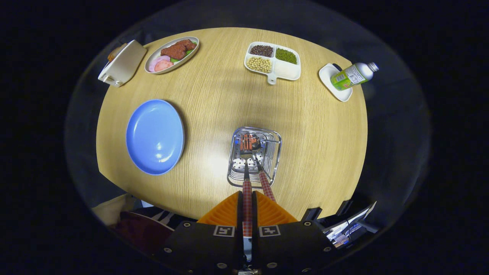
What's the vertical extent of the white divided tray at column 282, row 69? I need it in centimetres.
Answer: 1.7 centimetres
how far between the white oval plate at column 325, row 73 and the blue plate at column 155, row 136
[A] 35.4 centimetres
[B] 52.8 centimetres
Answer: B
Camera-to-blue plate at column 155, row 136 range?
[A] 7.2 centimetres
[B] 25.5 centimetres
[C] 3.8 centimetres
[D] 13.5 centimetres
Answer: B
